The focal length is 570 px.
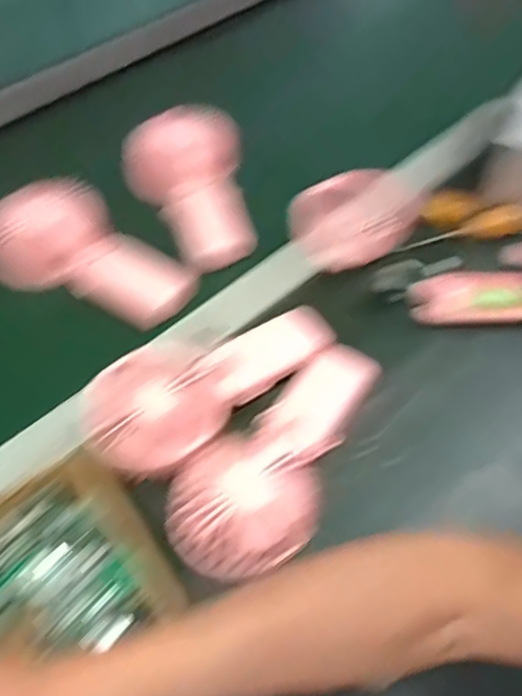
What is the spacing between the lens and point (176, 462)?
0.376m

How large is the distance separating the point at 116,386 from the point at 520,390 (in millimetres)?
315

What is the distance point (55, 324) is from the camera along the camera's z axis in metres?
0.803

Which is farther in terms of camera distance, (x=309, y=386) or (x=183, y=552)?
(x=309, y=386)

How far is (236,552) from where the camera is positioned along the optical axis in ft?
1.101

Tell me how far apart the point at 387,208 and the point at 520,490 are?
271 millimetres

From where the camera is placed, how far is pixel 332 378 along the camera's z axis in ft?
1.397

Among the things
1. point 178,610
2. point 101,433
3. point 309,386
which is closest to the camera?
point 178,610

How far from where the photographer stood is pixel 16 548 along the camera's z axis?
0.334 metres

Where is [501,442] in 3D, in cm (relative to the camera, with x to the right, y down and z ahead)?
(19.0, 7.6, 45.4)

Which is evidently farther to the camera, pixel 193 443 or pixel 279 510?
pixel 193 443

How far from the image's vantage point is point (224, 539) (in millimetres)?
337

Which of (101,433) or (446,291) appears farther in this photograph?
(446,291)

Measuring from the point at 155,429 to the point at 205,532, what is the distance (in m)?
0.084

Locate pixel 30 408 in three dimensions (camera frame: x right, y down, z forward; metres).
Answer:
(-0.315, 0.084, 0.762)

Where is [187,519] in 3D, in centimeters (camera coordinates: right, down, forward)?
(-4.6, 10.6, 33.9)

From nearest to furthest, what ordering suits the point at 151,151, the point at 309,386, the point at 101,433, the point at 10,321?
1. the point at 101,433
2. the point at 309,386
3. the point at 151,151
4. the point at 10,321

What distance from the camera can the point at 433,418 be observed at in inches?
18.51

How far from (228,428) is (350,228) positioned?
0.809ft

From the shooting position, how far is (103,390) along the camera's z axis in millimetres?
400

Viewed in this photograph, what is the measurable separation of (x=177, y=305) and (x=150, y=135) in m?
0.191

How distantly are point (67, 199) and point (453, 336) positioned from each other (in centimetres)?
34.7

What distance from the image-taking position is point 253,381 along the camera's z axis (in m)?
0.422
